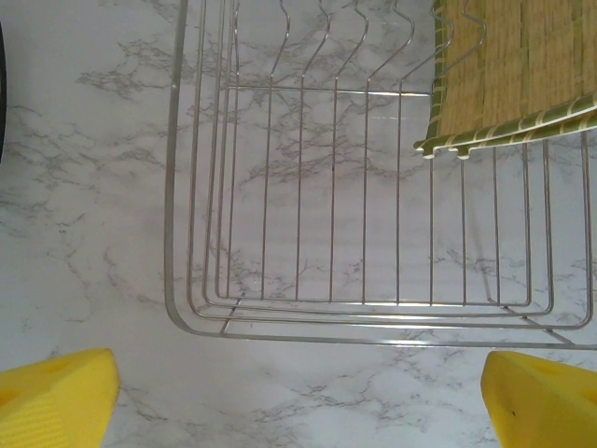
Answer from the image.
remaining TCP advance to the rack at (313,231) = 251 mm.
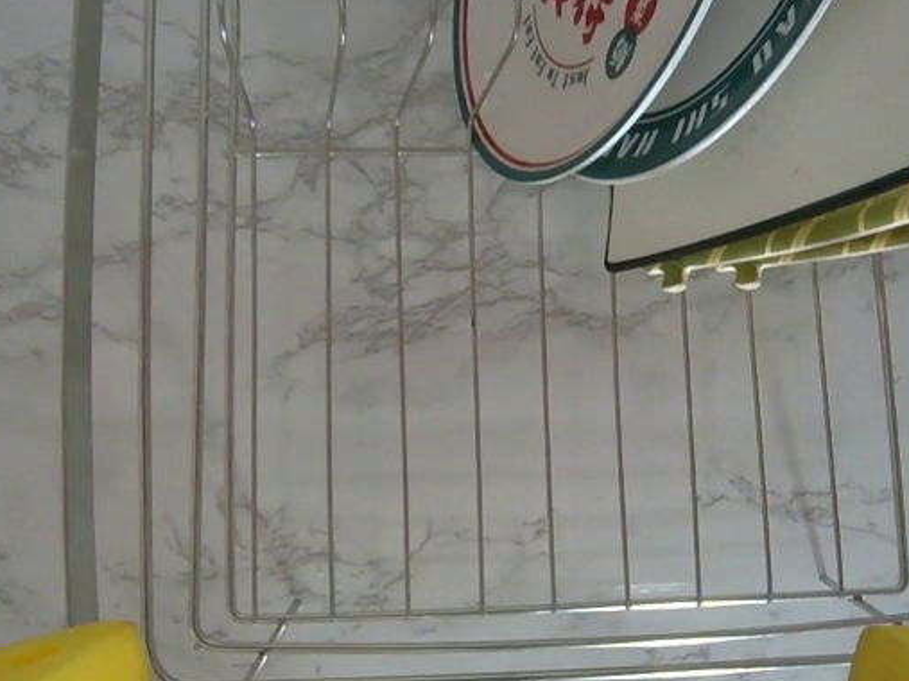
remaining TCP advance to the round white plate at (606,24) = 202 mm.
